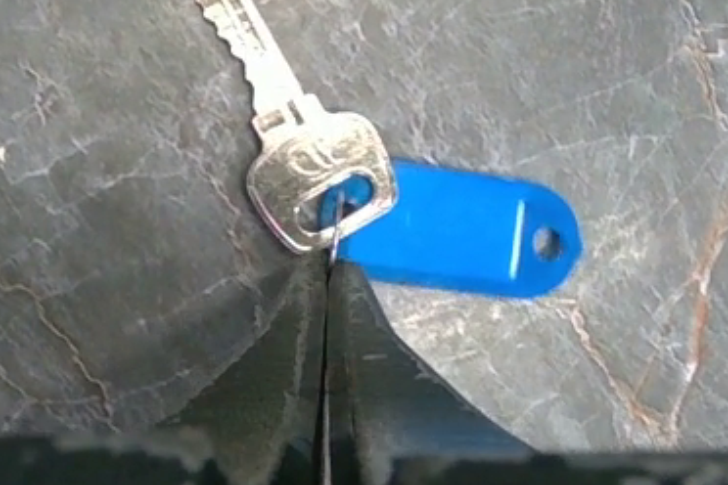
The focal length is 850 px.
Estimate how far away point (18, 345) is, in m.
0.144
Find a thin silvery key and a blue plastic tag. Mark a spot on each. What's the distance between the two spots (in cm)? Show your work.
Thin silvery key: at (321, 143), depth ≈ 14.9 cm
Blue plastic tag: at (478, 231), depth ≈ 15.4 cm
Gap across the image ≈ 3.2 cm
Depth gap = 15.4 − 14.9 = 0.5 cm
Distance = √(gap across the image² + depth gap²) = √(3.2² + 0.5²) = 3.2 cm
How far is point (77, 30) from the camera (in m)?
0.142
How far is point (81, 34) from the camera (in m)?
0.143
